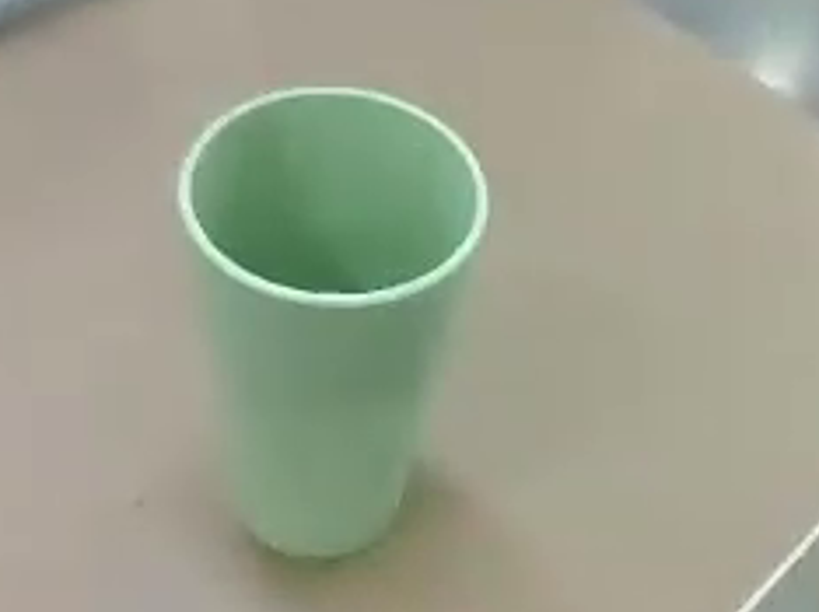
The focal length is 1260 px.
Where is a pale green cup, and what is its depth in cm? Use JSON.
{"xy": [334, 201], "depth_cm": 40.1}
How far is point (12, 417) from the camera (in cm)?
47.4
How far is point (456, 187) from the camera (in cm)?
36.8
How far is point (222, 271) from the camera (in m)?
0.325
